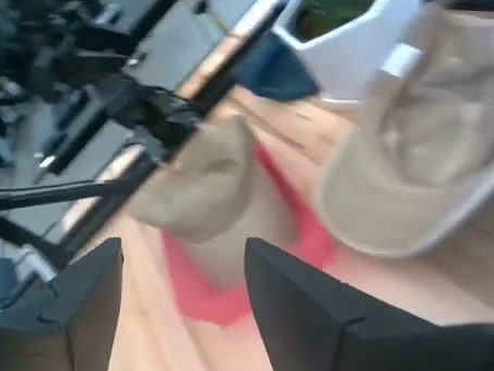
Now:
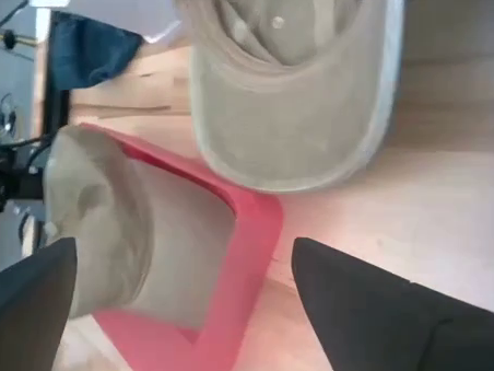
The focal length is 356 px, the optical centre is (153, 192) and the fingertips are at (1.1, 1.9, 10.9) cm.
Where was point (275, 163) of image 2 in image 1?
[354, 226]
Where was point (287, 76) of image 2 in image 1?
[400, 185]
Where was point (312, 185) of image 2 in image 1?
[367, 250]
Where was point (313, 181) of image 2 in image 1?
[369, 249]
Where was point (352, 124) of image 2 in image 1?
[412, 232]
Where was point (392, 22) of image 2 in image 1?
[477, 194]
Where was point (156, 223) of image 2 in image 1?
[249, 207]
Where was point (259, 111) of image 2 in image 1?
[367, 192]
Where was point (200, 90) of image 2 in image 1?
[340, 156]
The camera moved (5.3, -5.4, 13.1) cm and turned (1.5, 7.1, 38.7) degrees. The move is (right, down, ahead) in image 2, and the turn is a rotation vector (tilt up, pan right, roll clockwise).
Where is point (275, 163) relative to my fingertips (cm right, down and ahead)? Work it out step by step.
In image 1: (354, 226)
Lens distortion: small
With the camera's turn undone = (354, 226) rotated by (-1.5, -7.1, -38.7) degrees = (284, 121)
Parallax in y = 121 - 163 = -42 px
Pixels from centre = 121 - 192 = -71 px
Depth = (focal length * move down - pixels from centre * move ahead) / parallax = (356 * (-5.4) - (-71) * 13.1) / (-42) = (-1922.4 - (-930.1)) / (-42) = -992.3 / (-42) = 23.6 cm
Right of the camera = (x - centre x) * depth / focal length = (275 - 153) * 23.6 / 356 = 8.1 cm
Down from the camera = (y - centre y) * depth / focal length = (163 - 192) * 23.6 / 356 = -1.9 cm
From the fingertips = (right, down, depth) - fingertips = (8.1, -1.9, 23.6) - (1.1, 1.9, 10.9) = (7.0, -3.8, 12.7) cm
If I closed now, would that point be between the fingertips? no
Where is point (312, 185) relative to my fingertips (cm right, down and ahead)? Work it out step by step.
In image 1: (367, 250)
Lens distortion: small
With the camera's turn undone = (367, 250) rotated by (-1.5, -7.1, -38.7) degrees = (306, 131)
Parallax in y = 131 - 185 = -54 px
Pixels from centre = 131 - 192 = -61 px
Depth = (focal length * move down - pixels from centre * move ahead) / parallax = (356 * (-5.4) - (-61) * 13.1) / (-54) = (-1922.4 - (-799.1)) / (-54) = -1123.3 / (-54) = 20.8 cm
Right of the camera = (x - centre x) * depth / focal length = (312 - 153) * 20.8 / 356 = 9.3 cm
Down from the camera = (y - centre y) * depth / focal length = (185 - 192) * 20.8 / 356 = -0.4 cm
From the fingertips = (right, down, depth) - fingertips = (9.3, -0.4, 20.8) - (1.1, 1.9, 10.9) = (8.2, -2.3, 9.9) cm
If I closed now, would that point be between the fingertips? no
